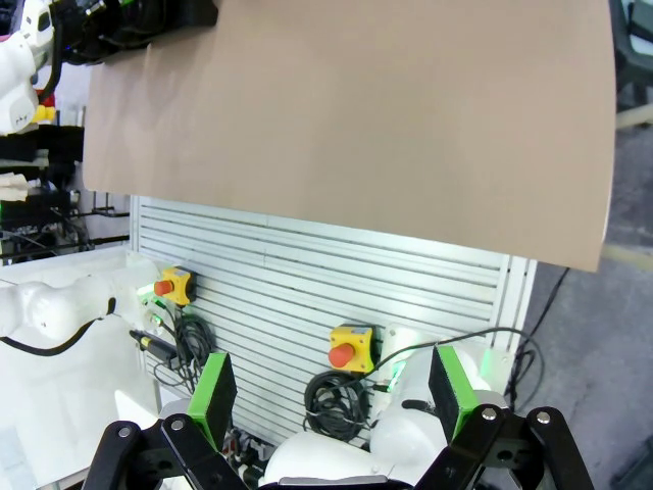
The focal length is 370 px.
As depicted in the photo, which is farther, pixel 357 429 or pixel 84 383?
pixel 84 383

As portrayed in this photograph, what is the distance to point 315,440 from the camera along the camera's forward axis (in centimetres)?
35.4

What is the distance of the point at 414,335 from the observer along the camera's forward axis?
0.661 metres

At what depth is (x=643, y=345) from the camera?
39.46 inches

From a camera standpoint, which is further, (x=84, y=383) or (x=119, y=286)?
(x=84, y=383)

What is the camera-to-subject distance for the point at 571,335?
1.145m

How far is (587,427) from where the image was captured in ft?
3.713

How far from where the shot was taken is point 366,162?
1.693 ft

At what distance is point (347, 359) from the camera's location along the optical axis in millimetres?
630

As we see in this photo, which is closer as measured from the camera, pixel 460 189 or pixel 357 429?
pixel 460 189

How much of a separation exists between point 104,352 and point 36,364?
445 mm

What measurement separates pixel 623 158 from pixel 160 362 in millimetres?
1692

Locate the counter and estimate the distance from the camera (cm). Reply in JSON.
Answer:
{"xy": [357, 113], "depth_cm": 51.0}

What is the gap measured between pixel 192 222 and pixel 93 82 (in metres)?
0.529

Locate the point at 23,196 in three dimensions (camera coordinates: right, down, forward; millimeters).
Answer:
(-1595, -290, 1462)

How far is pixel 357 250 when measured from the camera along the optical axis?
69.2 cm

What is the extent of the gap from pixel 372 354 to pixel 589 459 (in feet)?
4.351

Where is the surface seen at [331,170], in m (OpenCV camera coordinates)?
(0.005, -0.120, 0.545)
